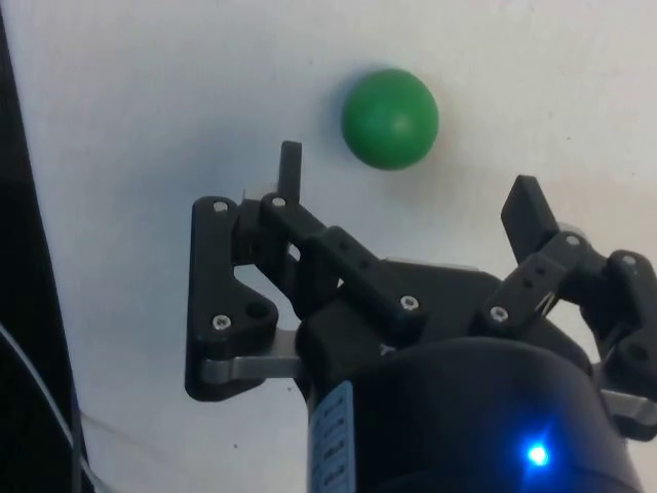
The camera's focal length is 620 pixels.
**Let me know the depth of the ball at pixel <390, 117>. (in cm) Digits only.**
26.1

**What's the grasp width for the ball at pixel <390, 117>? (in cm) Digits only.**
4.4

